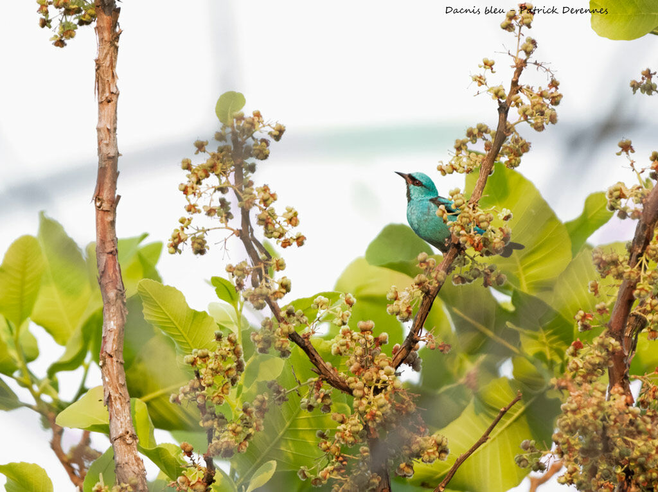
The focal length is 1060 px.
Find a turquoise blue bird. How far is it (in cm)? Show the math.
Position in the image: (427, 213)
Opposite edges: (395, 171), (507, 256)
Size in the image = sqrt((507 - 395)^2 + (256 - 171)^2) = 141 px
Physical size: about 12.6 cm
Distance = focal length * physical size / size in the image = 1060 * 12.6 / 141 = 94.7 cm
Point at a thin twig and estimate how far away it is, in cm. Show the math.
Position in the image: (471, 200)
Opposite edges: (398, 366), (524, 58)
Size in the image = sqrt((524 - 398)^2 + (366 - 58)^2) = 333 px
Physical size: about 23.6 cm
Distance = focal length * physical size / size in the image = 1060 * 23.6 / 333 = 75.1 cm
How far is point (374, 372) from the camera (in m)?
0.734
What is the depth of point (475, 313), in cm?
83.7
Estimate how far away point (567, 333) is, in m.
0.841
